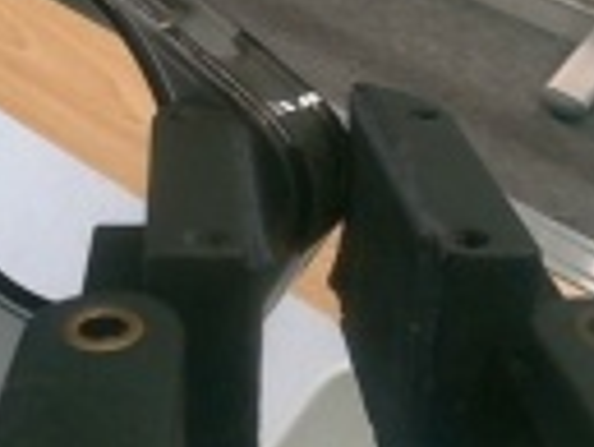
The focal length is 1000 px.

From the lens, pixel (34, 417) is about 6.1 cm away.
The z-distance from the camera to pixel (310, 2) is 162.7 cm.
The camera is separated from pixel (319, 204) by 10.0 cm.
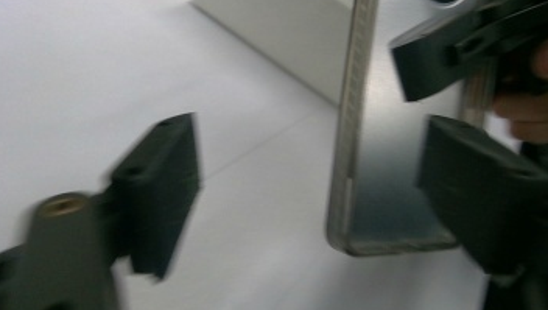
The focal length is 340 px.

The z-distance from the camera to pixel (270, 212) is 23.2 cm.
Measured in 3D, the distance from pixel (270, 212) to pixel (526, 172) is 17.3 cm.
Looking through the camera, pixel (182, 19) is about 39.1 cm away.
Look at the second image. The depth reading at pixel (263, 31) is 36.3 cm.
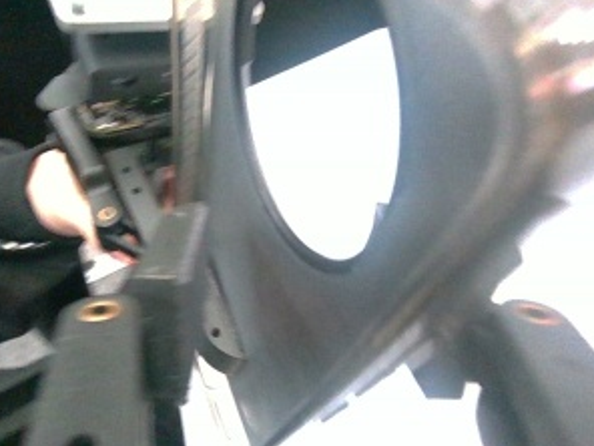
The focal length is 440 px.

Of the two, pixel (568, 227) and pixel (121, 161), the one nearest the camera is pixel (121, 161).
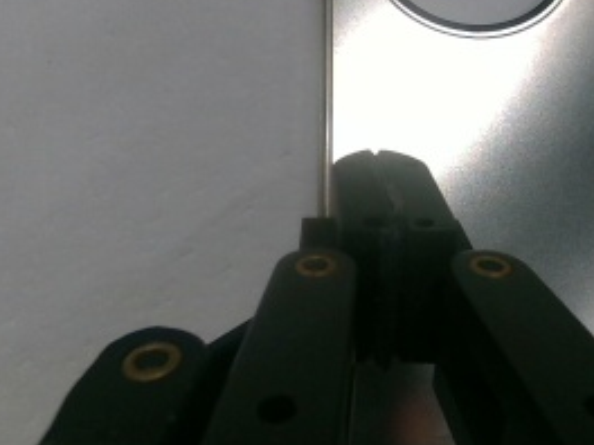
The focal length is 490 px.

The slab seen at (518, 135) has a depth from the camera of 11.5 cm.
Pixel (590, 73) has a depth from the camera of 11.8 cm.
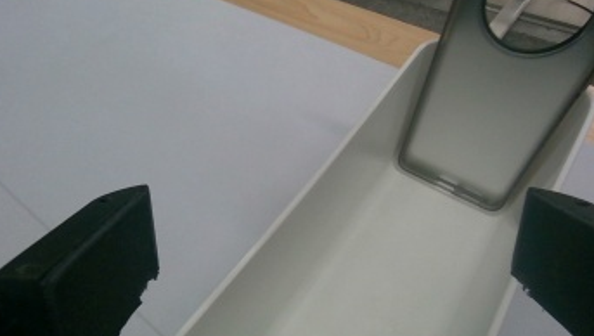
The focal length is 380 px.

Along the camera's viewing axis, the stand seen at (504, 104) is 22.4 cm out.
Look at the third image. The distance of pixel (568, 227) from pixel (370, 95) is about 20.5 cm.
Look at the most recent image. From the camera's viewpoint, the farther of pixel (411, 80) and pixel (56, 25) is pixel (56, 25).
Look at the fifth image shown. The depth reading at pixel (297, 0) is 48.3 cm.
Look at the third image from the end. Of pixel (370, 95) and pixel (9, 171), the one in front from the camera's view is pixel (9, 171).
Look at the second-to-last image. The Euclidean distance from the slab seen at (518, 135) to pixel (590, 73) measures 2.7 cm.
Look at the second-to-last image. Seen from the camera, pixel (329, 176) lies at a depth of 11.5 cm.
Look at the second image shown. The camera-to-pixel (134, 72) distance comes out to 29.8 cm.
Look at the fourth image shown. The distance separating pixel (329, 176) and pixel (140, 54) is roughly 5.6 cm.
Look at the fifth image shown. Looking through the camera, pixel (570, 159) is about 17.5 cm away.
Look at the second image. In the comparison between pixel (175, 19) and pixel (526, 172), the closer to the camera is pixel (526, 172).
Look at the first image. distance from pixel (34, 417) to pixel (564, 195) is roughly 141.0 cm
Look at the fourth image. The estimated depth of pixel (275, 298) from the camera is 7.1 cm.
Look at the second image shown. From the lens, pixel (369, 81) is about 15.7 cm away.
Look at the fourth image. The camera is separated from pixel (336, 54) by 12.3 cm.
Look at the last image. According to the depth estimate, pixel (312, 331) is 22.4 cm from the camera.
